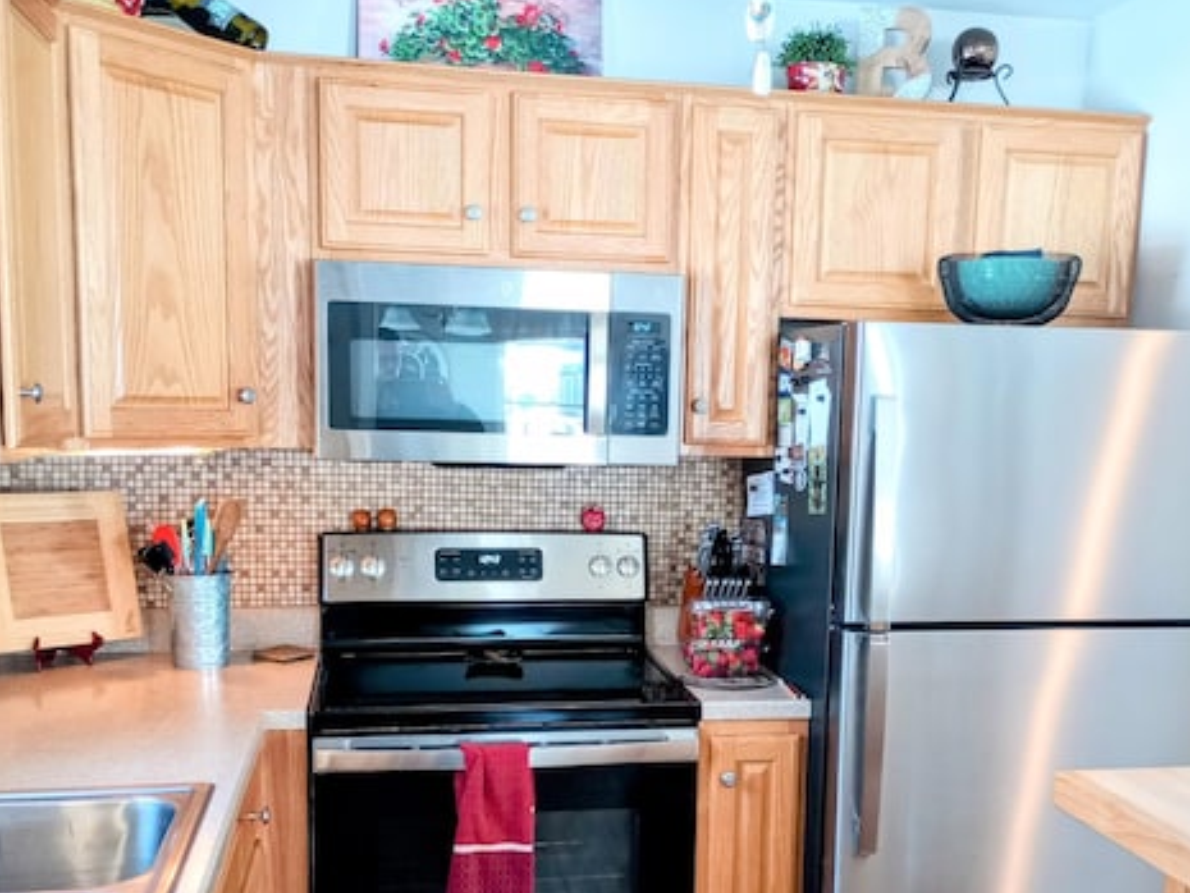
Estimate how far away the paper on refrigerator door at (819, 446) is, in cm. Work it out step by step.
Edge pixels: (818, 379), (818, 515)
Real size ~ 26.2 cm
Apparent size = 515 - 379 = 136 px
Focal length ~ 1270 px
Distance = focal length * real size / apparent size = 1270 * 26.2 / 136 = 244.7 cm
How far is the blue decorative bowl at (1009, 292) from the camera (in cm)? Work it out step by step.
Edge pixels: (937, 278), (1079, 278)
Real size ~ 27.9 cm
Apparent size = 1079 - 937 = 142 px
Distance = focal length * real size / apparent size = 1270 * 27.9 / 142 = 249.5 cm
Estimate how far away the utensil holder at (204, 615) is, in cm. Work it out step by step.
Edge pixels: (200, 574), (200, 670)
Real size ~ 19.2 cm
Apparent size = 670 - 574 = 96 px
Distance = focal length * real size / apparent size = 1270 * 19.2 / 96 = 254.0 cm
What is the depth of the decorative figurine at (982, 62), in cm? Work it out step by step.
Edge pixels: (963, 30), (1008, 106)
Real size ~ 19.0 cm
Apparent size = sqrt((1008 - 963)**2 + (106 - 30)**2) = 88 px
Distance = focal length * real size / apparent size = 1270 * 19.0 / 88 = 274.2 cm
